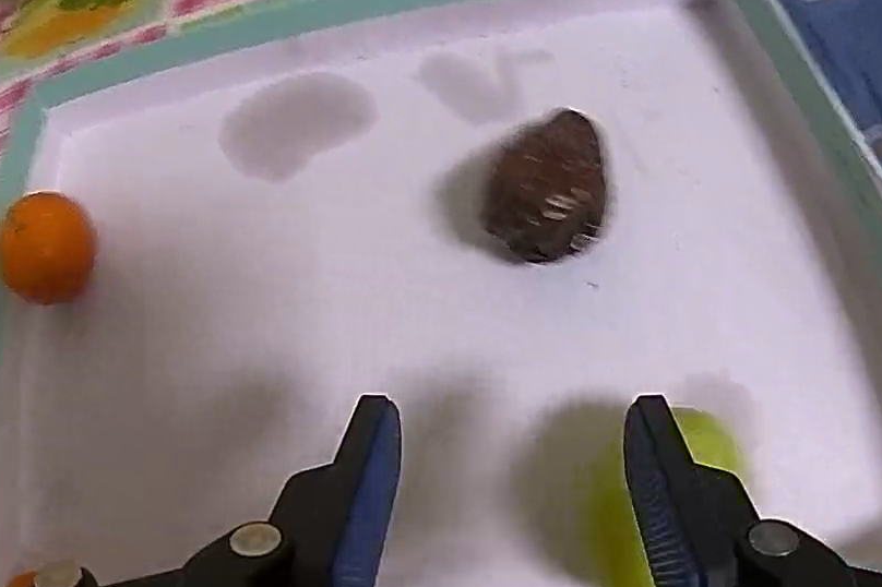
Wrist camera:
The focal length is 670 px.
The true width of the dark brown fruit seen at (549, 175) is 3.4 centimetres.
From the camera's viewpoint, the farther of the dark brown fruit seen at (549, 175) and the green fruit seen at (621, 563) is the dark brown fruit.
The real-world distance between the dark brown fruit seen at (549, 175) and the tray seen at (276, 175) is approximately 10.1 centimetres.
